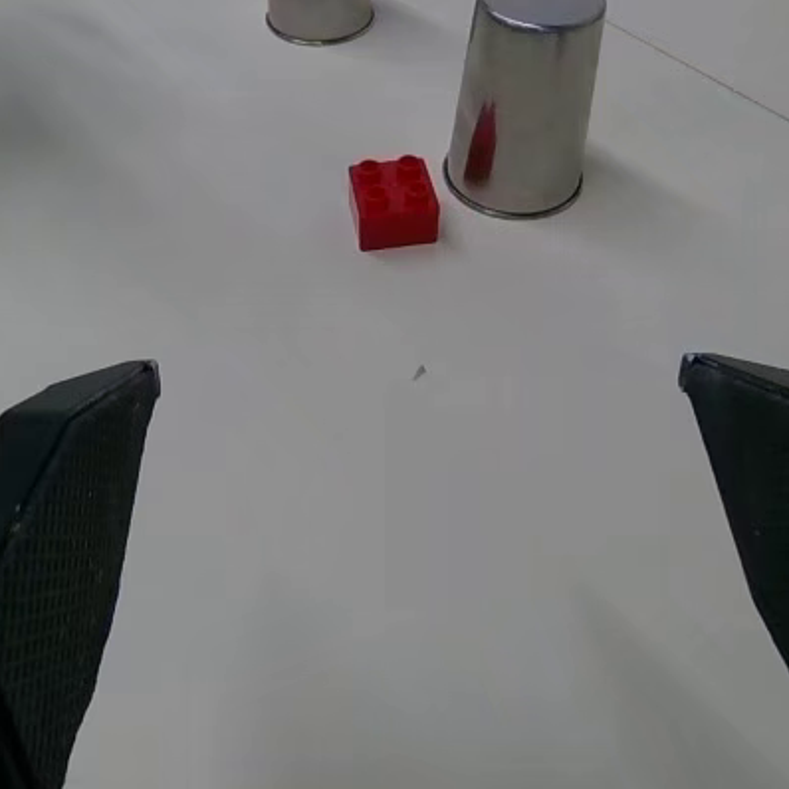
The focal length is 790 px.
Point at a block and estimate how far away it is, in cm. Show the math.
Location: (395, 203)
Edges: (351, 208), (435, 197)
Size in pixels = sqrt((435 - 351)**2 + (208 - 197)**2) = 85 px
Actual size ~ 3.2 cm
Depth = focal length * actual size / size in pixels = 790 * 3.2 / 85 = 29.7 cm
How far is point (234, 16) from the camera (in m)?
0.419
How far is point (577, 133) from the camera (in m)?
0.290
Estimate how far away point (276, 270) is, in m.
0.294
